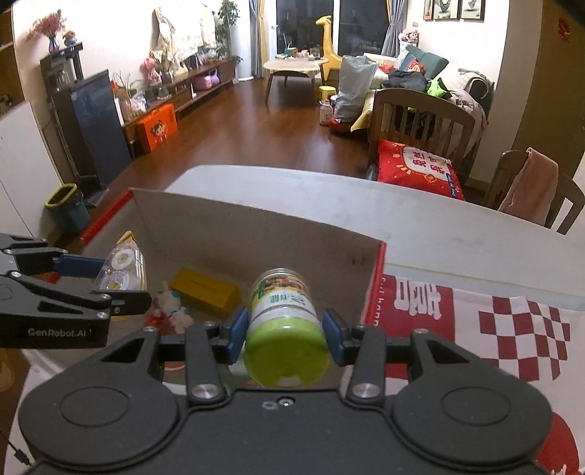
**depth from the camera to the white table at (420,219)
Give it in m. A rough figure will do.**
The camera is 0.40 meters from the white table at (420,219).

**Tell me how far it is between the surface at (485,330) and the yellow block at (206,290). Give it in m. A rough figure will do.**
Roughly 0.33 meters in a straight line.

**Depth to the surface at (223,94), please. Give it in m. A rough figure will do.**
Looks like 3.36 meters.

